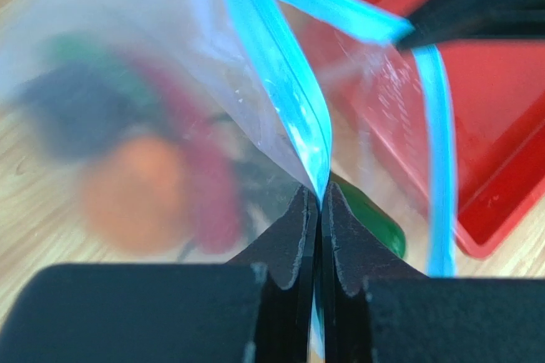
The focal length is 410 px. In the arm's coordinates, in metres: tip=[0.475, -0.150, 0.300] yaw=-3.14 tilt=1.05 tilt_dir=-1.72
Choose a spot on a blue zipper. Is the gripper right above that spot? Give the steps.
Blue zipper: at (278, 73)
Spot straight below the gripper: (254, 201)
Gap right in the picture ≈ -0.020 m (measured parallel to the ground, though from here the point appears right of the landing spot)
Gap up in the picture ≈ 0.036 m
Picture right, in the arm's axes = (cos(yaw), sin(yaw)) = (cos(-3.14), sin(-3.14)) = (-1.000, -0.002)
Picture up, in the arm's axes = (-sin(yaw), cos(yaw)) = (0.002, -1.000)
Move = gap right * picture right + gap up * picture up = -0.020 * (-1.000, -0.002) + 0.036 * (0.002, -1.000) = (0.020, -0.036) m
New position = tip + move = (0.475, -0.150) + (0.020, -0.036) = (0.495, -0.186) m
Distance to move = sqrt(0.020^2 + (-0.036)^2) = 0.041 m
Lined up (within 0.02 m)? 0.041 >= 0.02, so no
